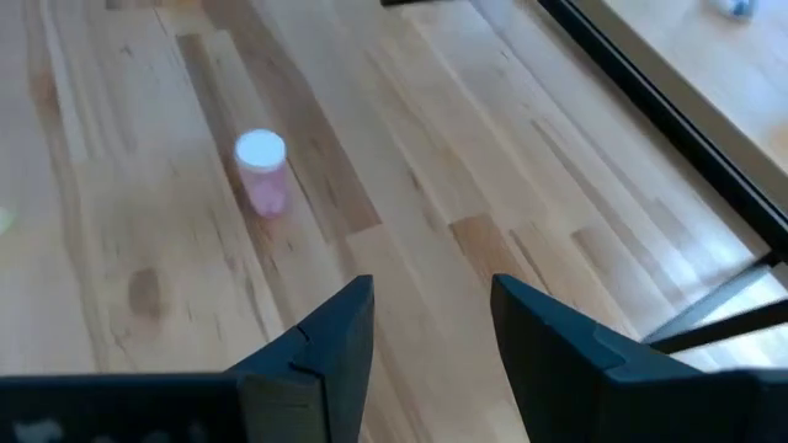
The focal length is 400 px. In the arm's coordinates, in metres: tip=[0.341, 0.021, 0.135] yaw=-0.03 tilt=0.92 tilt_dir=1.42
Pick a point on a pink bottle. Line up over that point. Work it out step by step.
Pink bottle: pixel (261, 170)
Going straight down, the gripper lands at: (379, 384)
Error right in the image ≈ -0.077 m
Error up in the image ≈ 0.099 m
Image right, in the arm's axes = (cos(yaw), sin(yaw)) = (cos(-0.03), sin(-0.03)) = (1.000, -0.030)
Image up, in the arm's axes = (-sin(yaw), cos(yaw)) = (0.030, 1.000)
Move = error right × image right + error up × image up = -0.077 × (1.000, -0.030) + 0.099 × (0.030, 1.000) = (-0.074, 0.101) m
New position = tip + move = (0.341, 0.021) + (-0.074, 0.101) = (0.267, 0.122) m
Length of the move = √((-0.074)² + 0.101²) = 0.125 m
Lined up to begin with (within 0.02 m)? 0.125 ≥ 0.02, so no
